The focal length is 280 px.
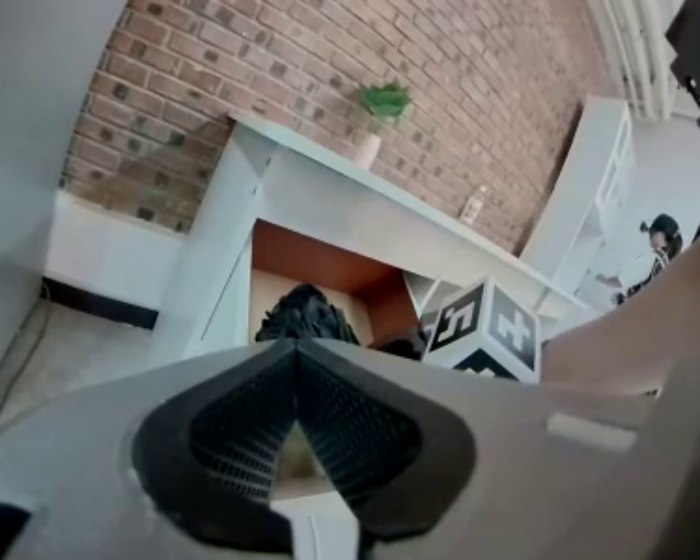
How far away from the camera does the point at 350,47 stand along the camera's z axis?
2.196 ft

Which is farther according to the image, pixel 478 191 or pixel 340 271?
pixel 478 191

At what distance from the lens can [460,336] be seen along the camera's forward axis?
20.2cm

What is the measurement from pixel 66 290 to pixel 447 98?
149.8cm

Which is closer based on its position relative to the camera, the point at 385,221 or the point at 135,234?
the point at 385,221

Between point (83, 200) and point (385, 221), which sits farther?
point (83, 200)

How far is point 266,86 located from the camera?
63.0 centimetres

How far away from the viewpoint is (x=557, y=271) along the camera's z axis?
62.05 inches

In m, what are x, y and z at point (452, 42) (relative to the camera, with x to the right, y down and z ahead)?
(0.433, -0.857, 0.811)

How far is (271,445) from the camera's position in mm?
103

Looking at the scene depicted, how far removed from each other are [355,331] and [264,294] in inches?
7.48

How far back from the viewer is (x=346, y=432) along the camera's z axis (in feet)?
0.304

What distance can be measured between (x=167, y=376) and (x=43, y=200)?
0.755m

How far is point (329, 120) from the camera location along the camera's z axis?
2.548ft

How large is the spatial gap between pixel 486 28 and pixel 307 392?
4.644 feet

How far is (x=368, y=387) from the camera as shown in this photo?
8.4 centimetres

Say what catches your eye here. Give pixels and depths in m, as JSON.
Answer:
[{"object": "umbrella", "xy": [305, 316], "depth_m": 0.244}]

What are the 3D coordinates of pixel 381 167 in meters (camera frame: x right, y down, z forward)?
(0.124, -0.401, 0.967)
